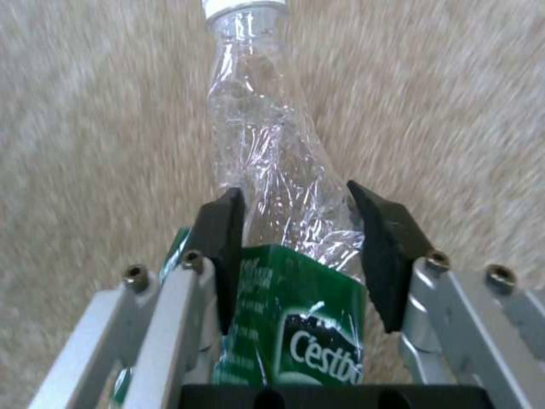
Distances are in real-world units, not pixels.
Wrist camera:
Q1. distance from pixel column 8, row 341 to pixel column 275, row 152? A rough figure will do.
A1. 6 inches

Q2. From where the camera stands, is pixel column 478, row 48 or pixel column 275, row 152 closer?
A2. Pixel column 275, row 152

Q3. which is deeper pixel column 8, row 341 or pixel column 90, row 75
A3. Pixel column 90, row 75

